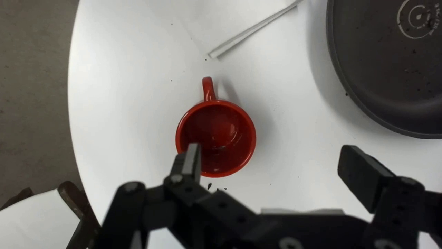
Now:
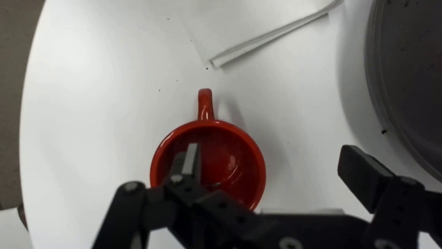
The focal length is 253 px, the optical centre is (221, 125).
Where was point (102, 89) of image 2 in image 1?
[126, 84]
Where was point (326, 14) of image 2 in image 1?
[295, 6]
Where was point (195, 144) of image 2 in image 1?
on the gripper
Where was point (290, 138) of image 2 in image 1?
[275, 107]
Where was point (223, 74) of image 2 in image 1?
[219, 62]
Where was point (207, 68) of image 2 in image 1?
[206, 59]
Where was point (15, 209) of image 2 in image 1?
[55, 190]
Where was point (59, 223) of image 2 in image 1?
[108, 189]
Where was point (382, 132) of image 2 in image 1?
[346, 94]
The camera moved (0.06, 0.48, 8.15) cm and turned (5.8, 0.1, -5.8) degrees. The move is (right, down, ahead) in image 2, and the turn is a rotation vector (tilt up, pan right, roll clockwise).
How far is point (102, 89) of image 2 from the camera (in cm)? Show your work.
Match in image 1: (126, 84)
Lens distortion: small
Corrected for the turn = (126, 84) rotated by (-5.8, -0.1, 5.8) degrees = (130, 101)
Shift in x = 130 - 102 = 28 px
Pixels from centre = 130 - 221 = -91 px
Depth = (focal length × move right - pixels from centre × move ahead) / shift = (253 × 0.06 - (-91) × 8.15) / 28 = (15.18 - (-741.65)) / 28 = 756.83 / 28 = 27.0 cm
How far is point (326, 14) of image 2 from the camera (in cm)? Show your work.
Match in image 1: (295, 6)
Lens distortion: small
Corrected for the turn = (295, 6) rotated by (-5.8, -0.1, 5.8) degrees = (302, 44)
Shift in y = 44 - 14 = 30 px
Pixels from centre = 44 - 125 = -81 px
Depth = (focal length × move down - pixels from centre × move ahead) / shift = (253 × 0.48 - (-81) × 8.15) / 30 = (121.44 - (-660.15)) / 30 = 781.59 / 30 = 26.1 cm
